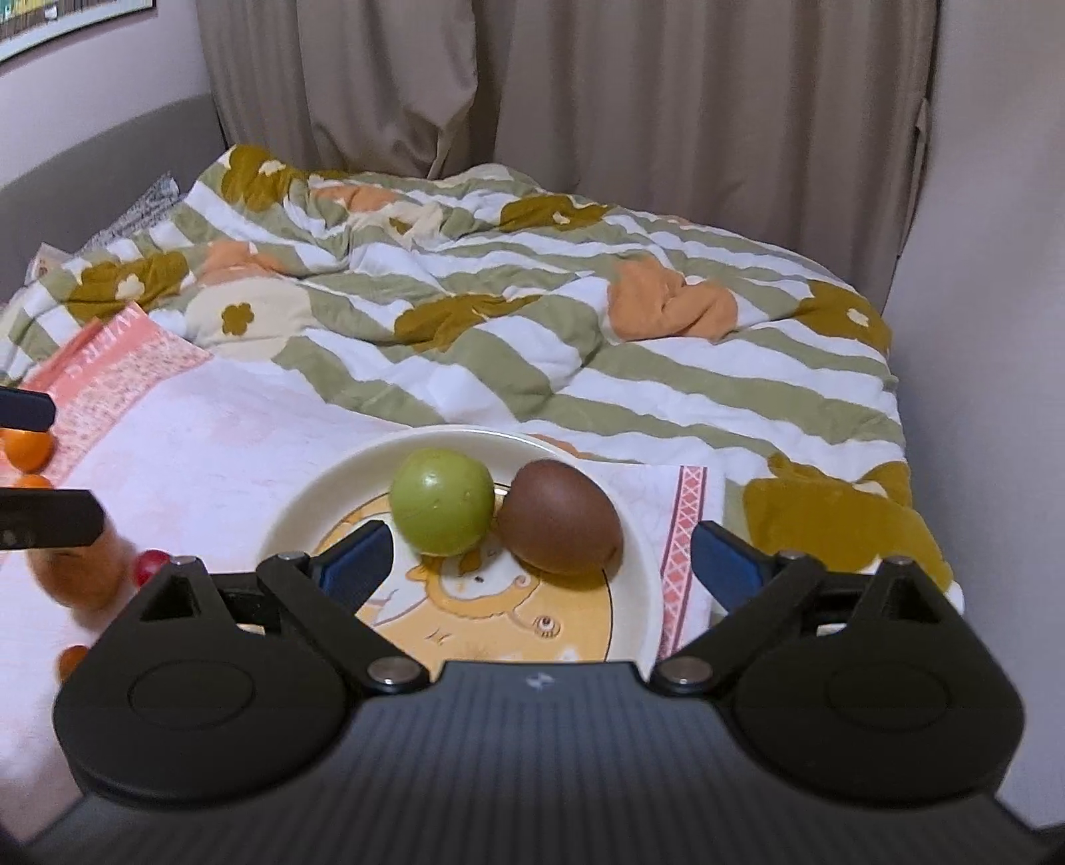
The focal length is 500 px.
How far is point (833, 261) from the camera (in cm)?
111.9
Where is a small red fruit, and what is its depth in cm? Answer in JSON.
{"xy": [150, 559], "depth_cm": 21.3}
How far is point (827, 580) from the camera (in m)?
0.080
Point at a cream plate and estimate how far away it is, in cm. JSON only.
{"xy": [478, 605], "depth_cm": 23.3}
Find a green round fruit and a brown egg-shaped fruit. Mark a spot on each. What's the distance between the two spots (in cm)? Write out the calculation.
Green round fruit: at (441, 497), depth: about 22.9 cm
Brown egg-shaped fruit: at (556, 521), depth: about 22.9 cm
Difference across the image: about 5.5 cm
Depth difference = 22.9 - 22.9 = 0.0 cm
Distance = sqrt(difference across the image^2 + depth difference^2) = sqrt(5.5^2 + 0.0^2) = 5.5 cm
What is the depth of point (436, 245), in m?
0.991
